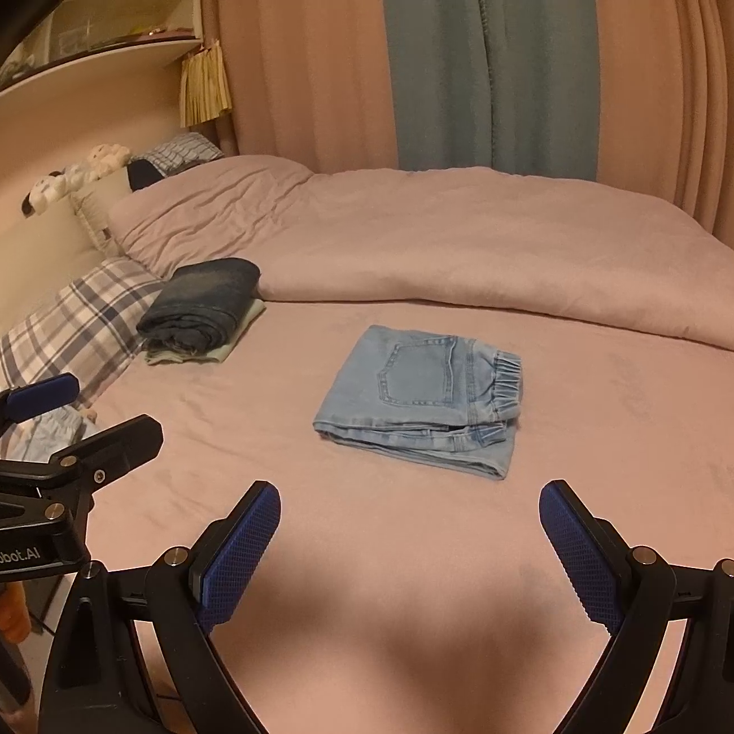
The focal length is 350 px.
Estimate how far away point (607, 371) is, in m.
0.44
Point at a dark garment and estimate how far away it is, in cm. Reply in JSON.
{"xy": [199, 309], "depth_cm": 50.8}
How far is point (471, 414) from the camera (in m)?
0.37
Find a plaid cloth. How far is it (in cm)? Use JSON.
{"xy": [117, 299], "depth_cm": 55.6}
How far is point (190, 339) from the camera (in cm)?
50.6
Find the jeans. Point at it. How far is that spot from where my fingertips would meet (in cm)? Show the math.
Where the fingertips would meet: pixel (414, 480), depth ≈ 12.9 cm
Jeans: pixel (415, 396), depth ≈ 41.0 cm
Ahead = object depth − fingertip depth = 41.0 − 12.9 = 28.1 cm
Right of the fingertips ≈ 0.4 cm
Down from the fingertips ≈ -2.3 cm
Distance = √(ahead² + right² + down²) = √(28.1² + 0.4² + (-2.3)²) = 28.2 cm
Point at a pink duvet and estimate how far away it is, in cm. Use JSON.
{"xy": [409, 597], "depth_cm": 26.7}
